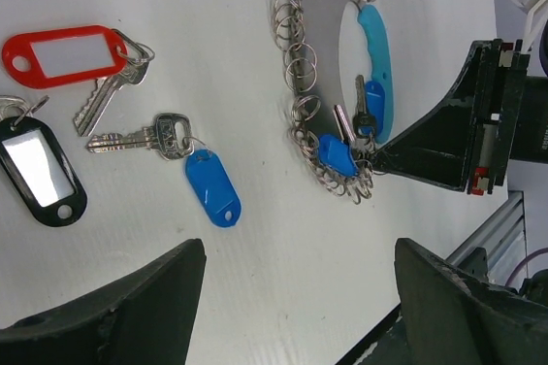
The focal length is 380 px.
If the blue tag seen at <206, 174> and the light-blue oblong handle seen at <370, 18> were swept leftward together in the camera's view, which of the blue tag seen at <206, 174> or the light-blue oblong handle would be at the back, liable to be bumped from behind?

the light-blue oblong handle

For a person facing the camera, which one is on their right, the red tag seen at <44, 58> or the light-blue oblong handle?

the red tag

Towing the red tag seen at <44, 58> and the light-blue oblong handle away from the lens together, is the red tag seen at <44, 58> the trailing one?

yes

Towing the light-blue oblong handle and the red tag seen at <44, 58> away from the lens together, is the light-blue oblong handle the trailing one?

no

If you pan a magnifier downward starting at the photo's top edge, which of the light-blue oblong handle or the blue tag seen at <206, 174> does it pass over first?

the light-blue oblong handle

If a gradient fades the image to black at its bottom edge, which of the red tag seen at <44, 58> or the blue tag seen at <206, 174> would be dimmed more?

the blue tag

